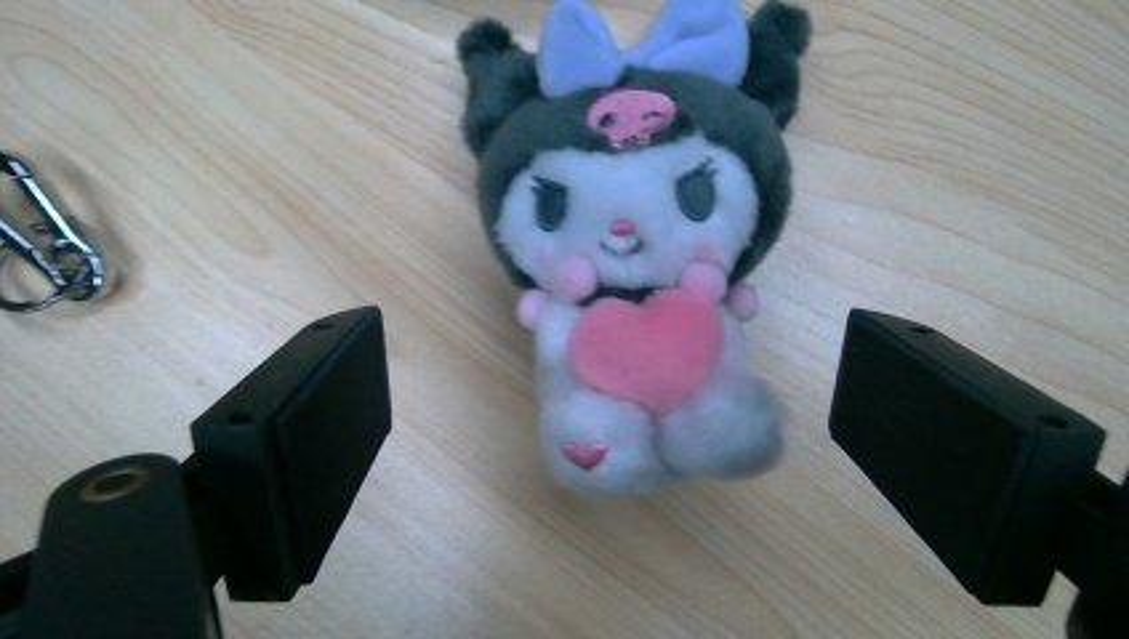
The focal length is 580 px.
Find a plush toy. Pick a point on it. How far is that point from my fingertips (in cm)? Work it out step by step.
Where the fingertips would meet: pixel (609, 353), depth ≈ 11.2 cm
Plush toy: pixel (624, 139), depth ≈ 12.5 cm
Ahead = object depth - fingertip depth = 12.5 - 11.2 = 1.3 cm
Right of the fingertips ≈ 0.4 cm
Down from the fingertips ≈ -4.5 cm
Total distance = √(ahead² + right² + down²) = √(1.3² + 0.4² + (-4.5)²) = 4.7 cm
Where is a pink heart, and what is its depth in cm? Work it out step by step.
Position in the image: (645, 350)
Edges: (584, 315), (709, 369)
Apparent span = √((709 - 584)² + (369 - 315)²) = 136 px
Actual span ≈ 2.7 cm
Distance = focal length × actual span / apparent span = 580 × 2.7 / 136 = 11.5 cm
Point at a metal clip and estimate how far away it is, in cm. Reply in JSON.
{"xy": [65, 259], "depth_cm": 16.1}
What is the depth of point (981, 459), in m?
0.069
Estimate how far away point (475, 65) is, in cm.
15.8
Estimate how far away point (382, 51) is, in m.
0.177
